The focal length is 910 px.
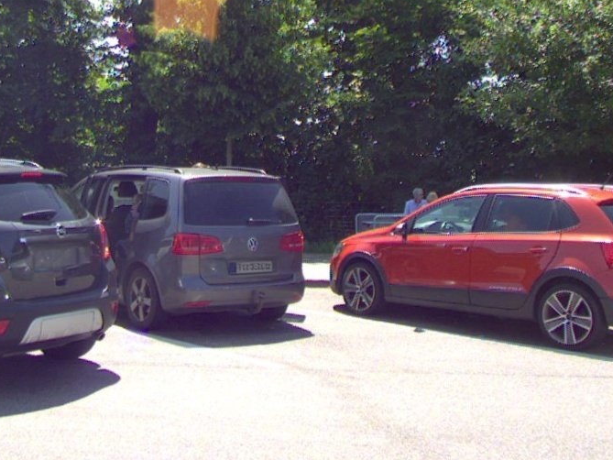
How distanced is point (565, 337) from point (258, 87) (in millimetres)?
10436

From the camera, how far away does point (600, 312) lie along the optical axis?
28.8 ft

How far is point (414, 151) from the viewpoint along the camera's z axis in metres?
25.7

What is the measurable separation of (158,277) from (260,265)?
102 centimetres

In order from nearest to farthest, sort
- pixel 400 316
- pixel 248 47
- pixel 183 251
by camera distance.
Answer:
pixel 183 251
pixel 400 316
pixel 248 47

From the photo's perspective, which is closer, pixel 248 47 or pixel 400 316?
pixel 400 316

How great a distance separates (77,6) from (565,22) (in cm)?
1331

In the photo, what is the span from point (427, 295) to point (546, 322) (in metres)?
1.31

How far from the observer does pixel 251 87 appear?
1902 cm

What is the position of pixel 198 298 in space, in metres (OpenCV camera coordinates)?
(-1.05, 0.63, 8.74)

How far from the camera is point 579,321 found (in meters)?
8.92

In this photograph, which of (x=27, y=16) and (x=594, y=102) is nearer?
(x=594, y=102)

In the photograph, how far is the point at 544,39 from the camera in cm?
2173

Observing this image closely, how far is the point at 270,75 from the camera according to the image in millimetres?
17964

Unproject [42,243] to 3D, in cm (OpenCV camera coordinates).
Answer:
(-190, 10, 637)

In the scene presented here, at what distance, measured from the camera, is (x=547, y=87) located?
808 inches

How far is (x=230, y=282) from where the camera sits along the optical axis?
8.81m

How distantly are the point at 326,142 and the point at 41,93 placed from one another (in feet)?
28.6

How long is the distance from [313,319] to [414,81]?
56.6ft

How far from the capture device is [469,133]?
24.7 m

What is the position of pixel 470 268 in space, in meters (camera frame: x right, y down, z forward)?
(1.59, 0.36, 9.73)

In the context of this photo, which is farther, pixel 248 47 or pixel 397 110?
pixel 397 110

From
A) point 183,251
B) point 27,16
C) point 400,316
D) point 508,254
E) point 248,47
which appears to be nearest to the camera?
point 183,251
